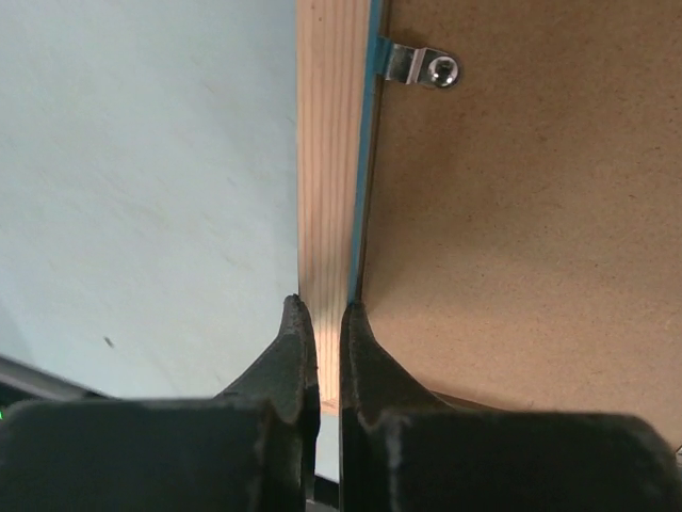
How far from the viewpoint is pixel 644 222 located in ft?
0.359

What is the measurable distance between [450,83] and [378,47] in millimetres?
18

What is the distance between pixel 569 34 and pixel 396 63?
1.41 inches

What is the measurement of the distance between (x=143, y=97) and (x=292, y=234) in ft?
0.214

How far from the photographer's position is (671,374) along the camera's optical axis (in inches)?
5.17

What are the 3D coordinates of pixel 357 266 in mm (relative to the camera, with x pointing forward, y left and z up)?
(135, -5, -3)

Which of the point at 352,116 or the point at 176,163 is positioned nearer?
the point at 352,116

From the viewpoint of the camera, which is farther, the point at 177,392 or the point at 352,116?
the point at 177,392

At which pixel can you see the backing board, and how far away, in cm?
(572, 234), 11.6 cm

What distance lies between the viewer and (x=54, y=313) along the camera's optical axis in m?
0.258

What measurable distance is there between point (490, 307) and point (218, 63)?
0.106 meters

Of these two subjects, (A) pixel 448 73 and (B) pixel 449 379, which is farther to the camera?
(B) pixel 449 379

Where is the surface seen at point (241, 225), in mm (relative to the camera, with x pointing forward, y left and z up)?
(168, 36, 11)

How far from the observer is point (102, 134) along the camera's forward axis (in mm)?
160

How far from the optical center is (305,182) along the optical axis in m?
0.123

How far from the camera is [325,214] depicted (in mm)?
126

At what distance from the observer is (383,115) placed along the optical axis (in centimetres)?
11.4

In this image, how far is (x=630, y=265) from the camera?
116 millimetres
